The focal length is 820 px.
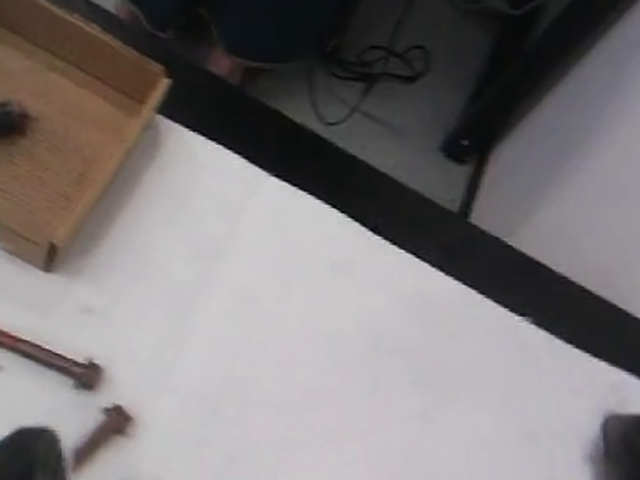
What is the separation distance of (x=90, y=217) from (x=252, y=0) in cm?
81.1

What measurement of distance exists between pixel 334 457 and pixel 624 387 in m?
0.248

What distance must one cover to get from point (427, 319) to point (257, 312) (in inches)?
5.05

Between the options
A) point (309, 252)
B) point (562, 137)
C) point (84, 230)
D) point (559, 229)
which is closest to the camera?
point (84, 230)

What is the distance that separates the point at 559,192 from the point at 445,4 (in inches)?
32.96

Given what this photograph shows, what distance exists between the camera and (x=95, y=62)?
569mm

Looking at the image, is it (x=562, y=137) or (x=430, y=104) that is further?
(x=430, y=104)

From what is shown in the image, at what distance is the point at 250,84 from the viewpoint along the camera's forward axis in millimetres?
1575

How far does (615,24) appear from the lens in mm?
1330

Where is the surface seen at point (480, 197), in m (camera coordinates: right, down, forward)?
(0.310, -0.082, 1.573)

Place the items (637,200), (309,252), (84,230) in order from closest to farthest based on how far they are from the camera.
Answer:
1. (84,230)
2. (309,252)
3. (637,200)

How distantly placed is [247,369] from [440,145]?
3.986 feet

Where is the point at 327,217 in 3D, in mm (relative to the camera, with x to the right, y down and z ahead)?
(6, -17, 602)

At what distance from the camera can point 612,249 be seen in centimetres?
95.0

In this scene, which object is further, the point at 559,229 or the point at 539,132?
the point at 539,132

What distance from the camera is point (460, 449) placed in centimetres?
55.0

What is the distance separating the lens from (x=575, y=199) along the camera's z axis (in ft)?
3.681

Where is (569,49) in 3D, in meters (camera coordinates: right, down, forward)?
(0.426, -0.326, 1.400)

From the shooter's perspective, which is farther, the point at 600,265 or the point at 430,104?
the point at 430,104

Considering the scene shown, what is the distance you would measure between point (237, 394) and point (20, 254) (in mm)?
157

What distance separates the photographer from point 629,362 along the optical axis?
0.640 meters

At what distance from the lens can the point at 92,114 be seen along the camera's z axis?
56.8cm

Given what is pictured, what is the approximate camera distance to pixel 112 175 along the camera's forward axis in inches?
20.42
